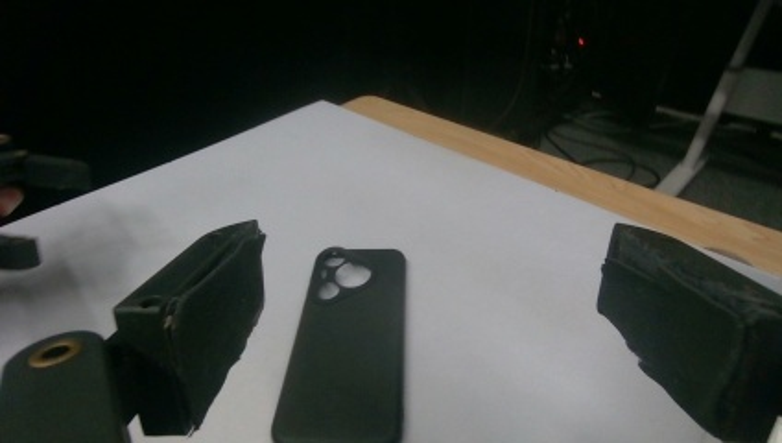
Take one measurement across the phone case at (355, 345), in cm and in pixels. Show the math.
Actual size ≈ 7.7 cm
Endpoints: (294, 344), (405, 347)
Size in the image = √((405 − 294)² + (347 − 344)²) = 111 px
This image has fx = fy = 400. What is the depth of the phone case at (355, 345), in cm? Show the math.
Distance = focal length × actual size ÷ size in the image = 400 × 7.7 ÷ 111 = 27.7 cm
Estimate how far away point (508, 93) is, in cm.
151.3
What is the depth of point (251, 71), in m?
1.23
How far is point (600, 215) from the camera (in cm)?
38.4
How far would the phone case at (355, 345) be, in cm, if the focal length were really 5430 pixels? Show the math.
Distance = focal length × actual size ÷ size in the image = 5430 × 7.7 ÷ 111 = 376.7 cm
